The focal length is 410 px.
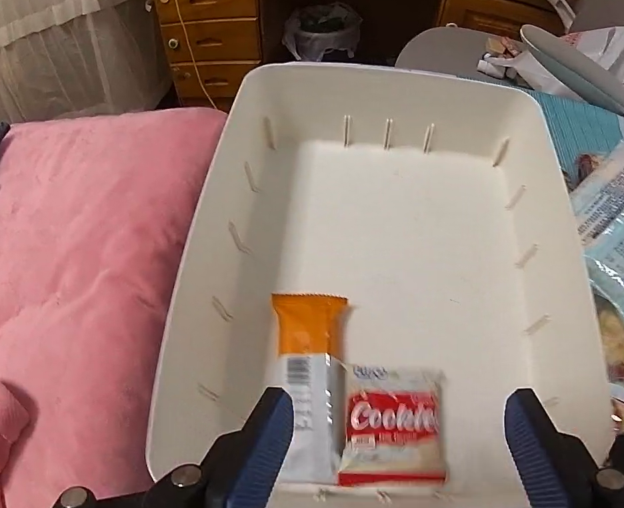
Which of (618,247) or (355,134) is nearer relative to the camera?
(618,247)

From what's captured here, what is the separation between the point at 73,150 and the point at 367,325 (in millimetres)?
598

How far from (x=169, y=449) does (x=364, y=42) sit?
1.545 meters

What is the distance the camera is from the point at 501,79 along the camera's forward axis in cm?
72.9

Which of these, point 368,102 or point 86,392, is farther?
point 86,392

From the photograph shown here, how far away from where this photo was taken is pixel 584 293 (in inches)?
8.16

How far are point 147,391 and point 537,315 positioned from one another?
41.4 cm

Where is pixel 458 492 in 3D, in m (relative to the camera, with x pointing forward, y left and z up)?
(0.228, -0.092, -0.160)

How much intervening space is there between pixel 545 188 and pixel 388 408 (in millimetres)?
199

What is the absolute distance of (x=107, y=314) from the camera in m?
0.452

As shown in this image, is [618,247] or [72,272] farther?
[72,272]

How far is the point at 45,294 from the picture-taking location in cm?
47.7

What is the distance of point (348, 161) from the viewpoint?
1.229 ft

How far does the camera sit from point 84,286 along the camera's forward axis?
47.2 centimetres

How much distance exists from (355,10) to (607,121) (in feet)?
4.005

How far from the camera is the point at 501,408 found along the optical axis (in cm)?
25.4

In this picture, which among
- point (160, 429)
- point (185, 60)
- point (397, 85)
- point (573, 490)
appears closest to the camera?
point (573, 490)

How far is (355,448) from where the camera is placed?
23.8 centimetres

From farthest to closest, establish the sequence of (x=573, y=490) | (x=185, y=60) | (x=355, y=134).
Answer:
(x=185, y=60) > (x=355, y=134) > (x=573, y=490)

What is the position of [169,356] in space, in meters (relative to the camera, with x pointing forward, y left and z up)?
(0.207, 0.078, -0.052)

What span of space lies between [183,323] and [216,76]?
1.214m

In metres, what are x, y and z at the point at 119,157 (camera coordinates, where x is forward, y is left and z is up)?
(0.576, 0.302, 0.150)

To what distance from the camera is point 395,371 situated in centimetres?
26.8
